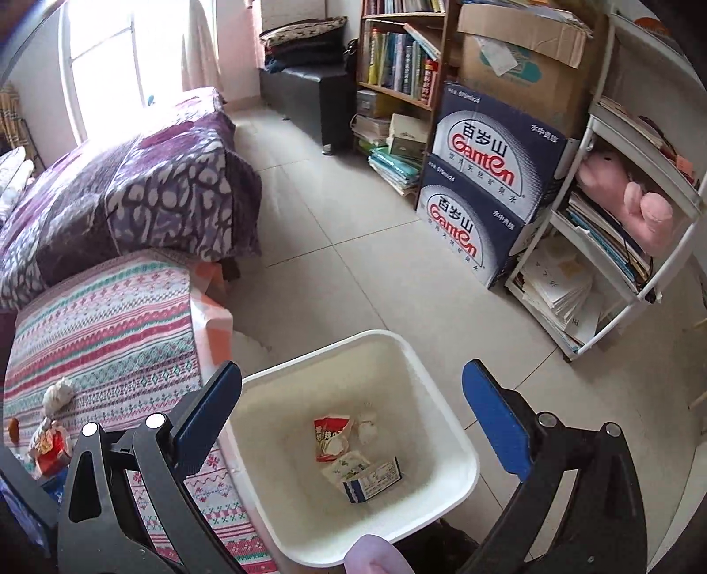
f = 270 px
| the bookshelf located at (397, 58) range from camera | 68.9 cm |
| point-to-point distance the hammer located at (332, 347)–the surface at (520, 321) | not in frame |
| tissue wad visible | yep |
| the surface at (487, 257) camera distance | 66.6 cm |
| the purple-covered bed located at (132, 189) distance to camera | 38.2 cm |
